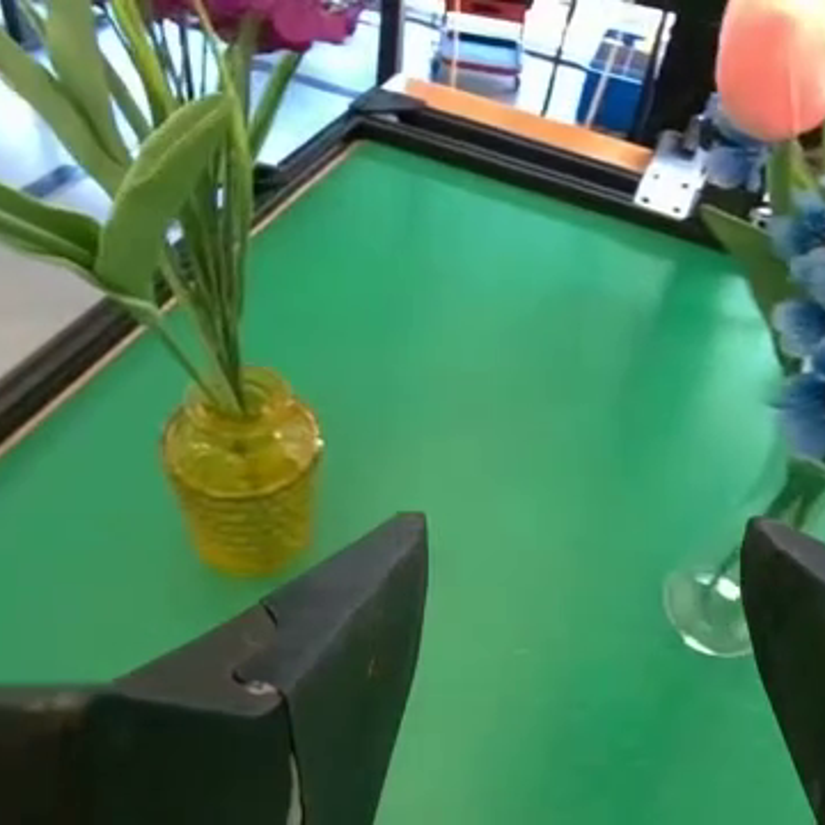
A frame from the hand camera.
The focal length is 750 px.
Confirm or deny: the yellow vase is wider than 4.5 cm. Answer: Yep
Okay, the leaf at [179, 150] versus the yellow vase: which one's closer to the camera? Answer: The leaf is closest.
